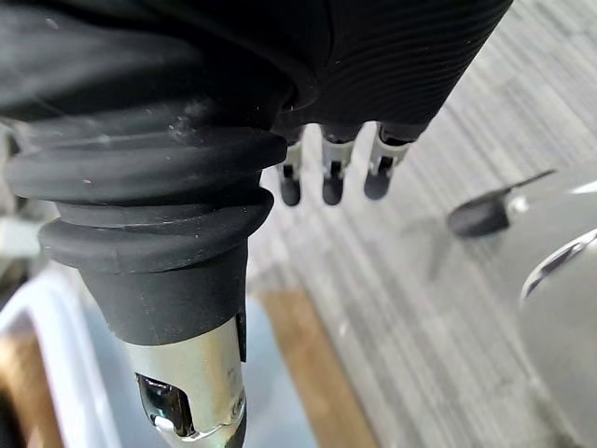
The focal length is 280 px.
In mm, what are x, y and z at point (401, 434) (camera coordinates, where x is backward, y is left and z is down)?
(-555, -219, 391)

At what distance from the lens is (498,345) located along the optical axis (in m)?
0.493

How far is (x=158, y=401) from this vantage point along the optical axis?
0.257ft

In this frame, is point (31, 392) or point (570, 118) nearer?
point (31, 392)

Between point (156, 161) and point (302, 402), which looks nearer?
point (156, 161)

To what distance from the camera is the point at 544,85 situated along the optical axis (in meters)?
0.481

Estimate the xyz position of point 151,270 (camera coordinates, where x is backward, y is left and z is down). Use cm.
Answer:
(-6.2, 3.0, 0.7)

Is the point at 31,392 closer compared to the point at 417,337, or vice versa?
the point at 31,392

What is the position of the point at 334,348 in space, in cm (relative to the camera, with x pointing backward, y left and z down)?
(-62.3, -9.7, 24.8)

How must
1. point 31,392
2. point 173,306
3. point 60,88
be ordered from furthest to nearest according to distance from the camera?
point 31,392 > point 173,306 > point 60,88

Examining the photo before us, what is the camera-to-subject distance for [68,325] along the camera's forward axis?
0.950 feet

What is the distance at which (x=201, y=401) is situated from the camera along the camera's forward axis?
3.28 inches

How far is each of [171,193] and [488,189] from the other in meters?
0.599

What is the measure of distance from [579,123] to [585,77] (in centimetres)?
7.9

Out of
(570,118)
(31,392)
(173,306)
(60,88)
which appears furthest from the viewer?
(570,118)

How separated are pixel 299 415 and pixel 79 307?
1.376 feet

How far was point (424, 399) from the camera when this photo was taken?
53.9 cm

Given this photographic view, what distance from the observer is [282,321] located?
2.146ft

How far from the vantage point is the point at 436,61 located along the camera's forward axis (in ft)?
0.292

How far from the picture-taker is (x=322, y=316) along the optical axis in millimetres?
638

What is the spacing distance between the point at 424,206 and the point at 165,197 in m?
0.576

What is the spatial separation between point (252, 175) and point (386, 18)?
0.047 m

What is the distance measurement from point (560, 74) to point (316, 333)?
0.666m
